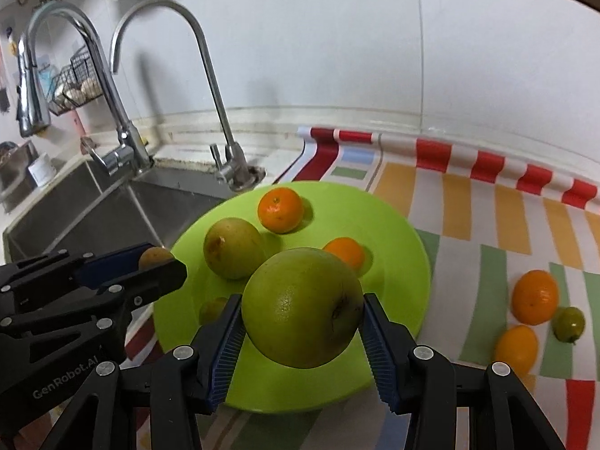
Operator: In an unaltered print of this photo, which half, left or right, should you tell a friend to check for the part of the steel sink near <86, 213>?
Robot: left
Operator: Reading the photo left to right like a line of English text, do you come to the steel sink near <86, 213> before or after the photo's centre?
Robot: before
